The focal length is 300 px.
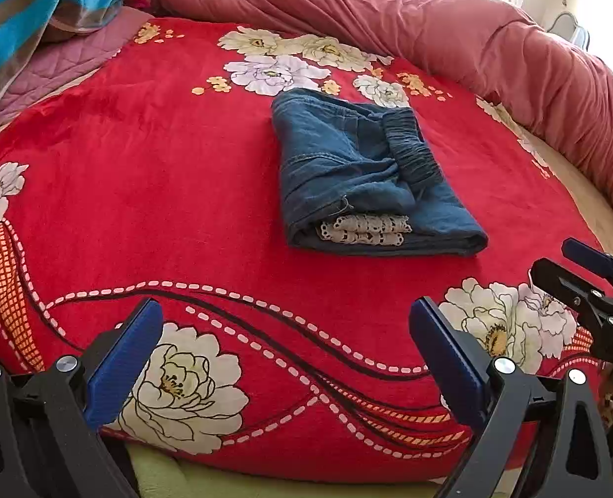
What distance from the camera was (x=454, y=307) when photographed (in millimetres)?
216

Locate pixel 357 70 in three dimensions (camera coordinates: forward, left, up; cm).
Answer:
(47.8, -9.9, 31.8)

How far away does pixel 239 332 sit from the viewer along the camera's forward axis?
0.174 meters

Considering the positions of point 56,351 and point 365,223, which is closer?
point 56,351

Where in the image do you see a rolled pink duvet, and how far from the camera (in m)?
[458, 27], 0.506 m

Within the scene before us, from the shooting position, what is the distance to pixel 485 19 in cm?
50.3

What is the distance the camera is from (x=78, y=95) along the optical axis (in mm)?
273

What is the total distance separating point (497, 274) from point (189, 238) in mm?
271

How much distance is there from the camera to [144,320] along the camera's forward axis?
0.094 m

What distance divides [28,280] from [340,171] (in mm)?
239

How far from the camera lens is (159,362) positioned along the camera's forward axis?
152mm

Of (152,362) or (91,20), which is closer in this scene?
(152,362)

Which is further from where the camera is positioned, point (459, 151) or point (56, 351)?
point (459, 151)

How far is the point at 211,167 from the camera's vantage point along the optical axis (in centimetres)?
25.7

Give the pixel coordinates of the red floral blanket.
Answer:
(137, 180)

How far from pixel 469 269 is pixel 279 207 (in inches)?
6.94

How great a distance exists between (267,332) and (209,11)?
2.376ft

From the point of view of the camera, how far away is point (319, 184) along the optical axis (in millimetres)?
202

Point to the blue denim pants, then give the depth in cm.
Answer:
[364,180], 20.8 cm

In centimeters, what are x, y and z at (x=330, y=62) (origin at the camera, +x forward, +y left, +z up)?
(47.2, -4.8, 33.2)
